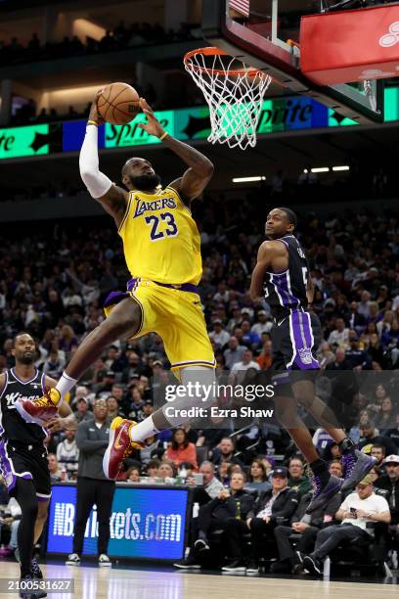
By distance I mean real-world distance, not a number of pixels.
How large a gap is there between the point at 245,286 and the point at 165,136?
14.1 meters

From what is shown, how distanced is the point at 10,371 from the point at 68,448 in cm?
629

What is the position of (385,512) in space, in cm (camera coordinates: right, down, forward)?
(215, 245, 1126)

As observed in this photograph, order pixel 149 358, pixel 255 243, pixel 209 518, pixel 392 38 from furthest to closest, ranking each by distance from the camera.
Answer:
pixel 255 243
pixel 149 358
pixel 209 518
pixel 392 38

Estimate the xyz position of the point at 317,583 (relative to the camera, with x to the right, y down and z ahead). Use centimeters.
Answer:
(122, 295, 1012)

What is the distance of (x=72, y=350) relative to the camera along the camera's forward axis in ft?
64.6

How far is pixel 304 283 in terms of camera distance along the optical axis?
7.16m

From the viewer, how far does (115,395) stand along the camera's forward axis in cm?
1555

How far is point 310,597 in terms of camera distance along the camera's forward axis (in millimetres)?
8406

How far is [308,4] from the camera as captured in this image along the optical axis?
27.8ft

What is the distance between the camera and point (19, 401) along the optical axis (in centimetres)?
636

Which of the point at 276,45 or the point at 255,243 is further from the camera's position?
the point at 255,243

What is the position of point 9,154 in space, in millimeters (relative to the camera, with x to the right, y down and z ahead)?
(-5172, -3948, 26531)

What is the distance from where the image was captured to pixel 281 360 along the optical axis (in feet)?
23.6

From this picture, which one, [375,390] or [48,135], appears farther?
[48,135]

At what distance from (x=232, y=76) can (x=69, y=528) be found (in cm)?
700

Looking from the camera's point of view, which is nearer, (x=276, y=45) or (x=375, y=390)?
(x=276, y=45)

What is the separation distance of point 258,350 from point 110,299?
10.4m

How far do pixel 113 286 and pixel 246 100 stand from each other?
14.8m

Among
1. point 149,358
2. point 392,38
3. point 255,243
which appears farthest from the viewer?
point 255,243

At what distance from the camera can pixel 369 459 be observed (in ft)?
23.1

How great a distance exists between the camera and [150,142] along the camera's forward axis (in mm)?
23781

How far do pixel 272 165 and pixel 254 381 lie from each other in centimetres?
1445
